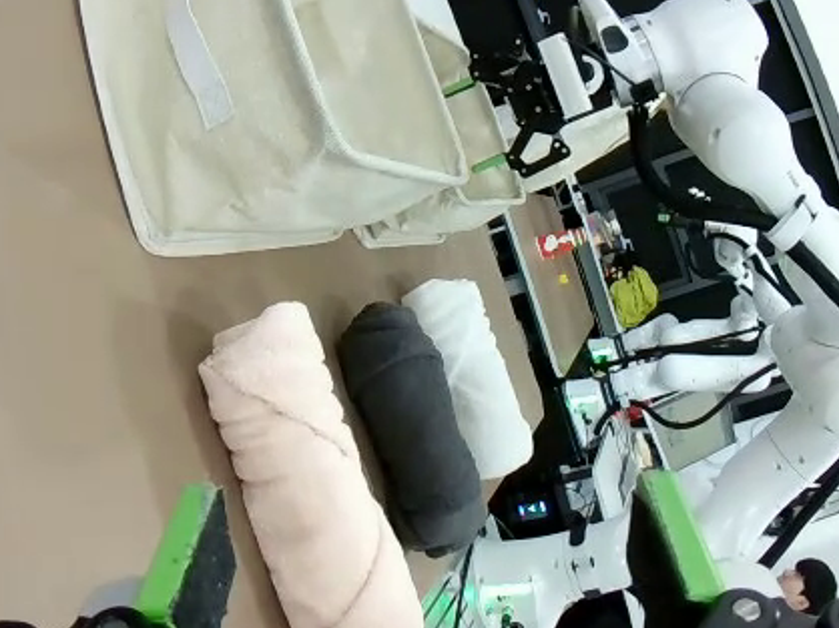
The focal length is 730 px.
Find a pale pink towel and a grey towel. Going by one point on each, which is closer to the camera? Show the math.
Pale pink towel: at (334, 554), depth ≈ 37.9 cm
Grey towel: at (392, 364), depth ≈ 55.2 cm
Comparison: 37.9 < 55.2
Closer: pale pink towel
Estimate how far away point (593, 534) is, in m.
1.038
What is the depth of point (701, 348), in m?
2.090
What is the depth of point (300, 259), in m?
0.572
